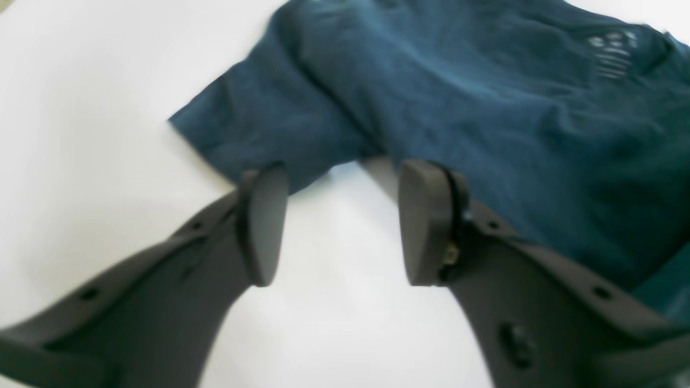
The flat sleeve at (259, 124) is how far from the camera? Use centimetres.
16.6 centimetres
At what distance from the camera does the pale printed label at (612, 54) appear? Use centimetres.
22.4 centimetres
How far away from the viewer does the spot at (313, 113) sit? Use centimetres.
16.4 centimetres
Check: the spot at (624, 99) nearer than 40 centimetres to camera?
yes
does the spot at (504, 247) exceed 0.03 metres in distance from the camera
yes
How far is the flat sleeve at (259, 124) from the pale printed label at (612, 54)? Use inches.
10.7 inches
